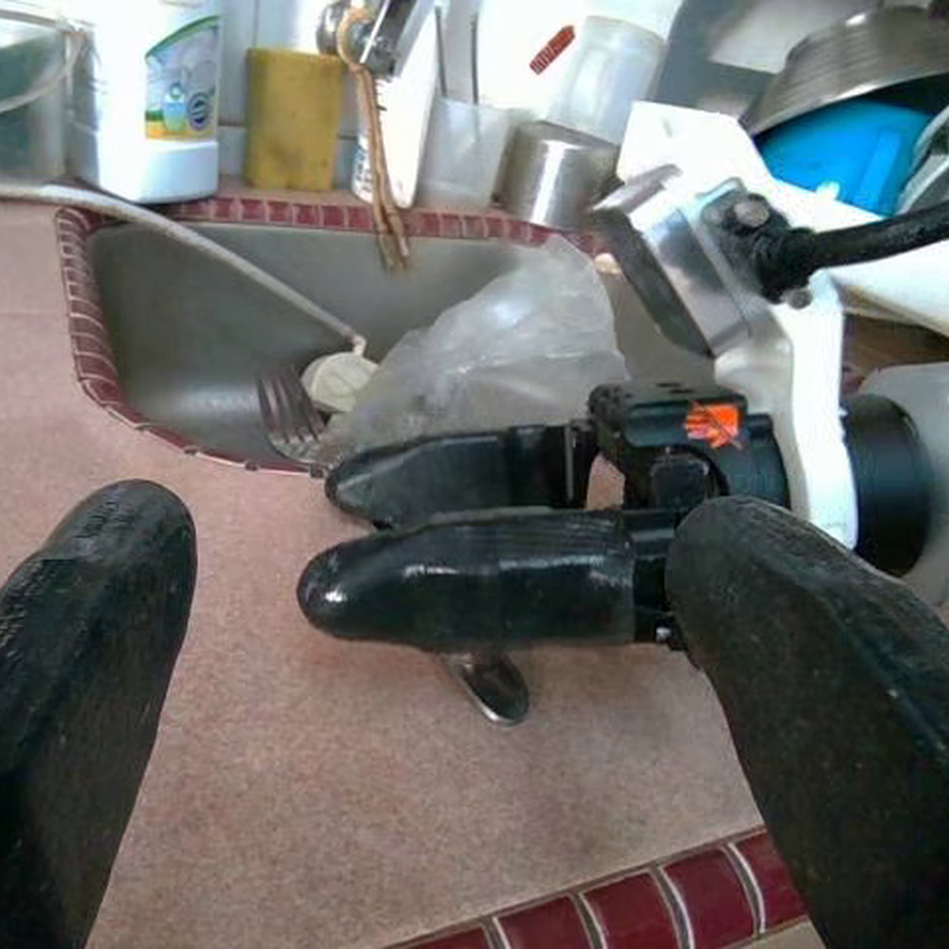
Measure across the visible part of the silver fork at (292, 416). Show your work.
True size ≈ 3.9 cm
Edge pixels: (266, 430), (314, 406)
Size in the image = √((314 - 266)² + (430 - 406)²) = 54 px
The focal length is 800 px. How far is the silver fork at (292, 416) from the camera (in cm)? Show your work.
Depth = focal length · true size / size in the image = 800 · 3.9 / 54 = 57.8 cm
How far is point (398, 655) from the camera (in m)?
0.193
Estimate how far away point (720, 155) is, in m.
0.171
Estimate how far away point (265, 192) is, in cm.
55.9
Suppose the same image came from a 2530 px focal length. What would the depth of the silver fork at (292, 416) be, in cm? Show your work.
Depth = focal length · true size / size in the image = 2530 · 3.9 / 54 = 182.7 cm
